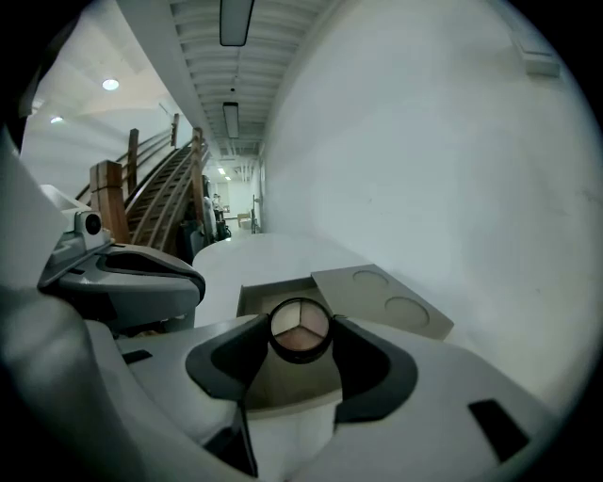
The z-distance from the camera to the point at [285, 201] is 1476 mm.
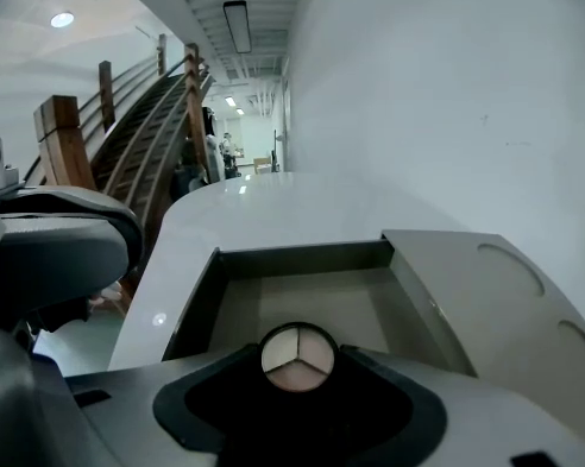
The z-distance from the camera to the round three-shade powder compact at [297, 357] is 87 mm.
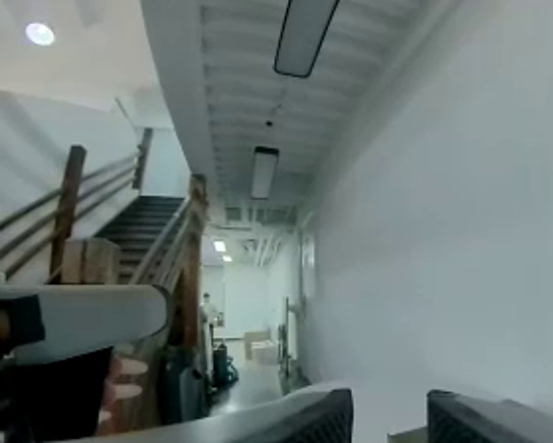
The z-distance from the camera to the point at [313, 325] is 3278 mm.
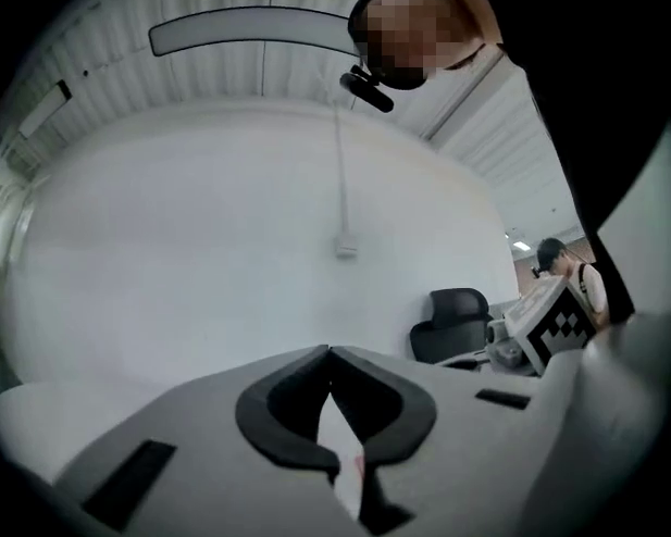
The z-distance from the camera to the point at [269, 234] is 622 mm.
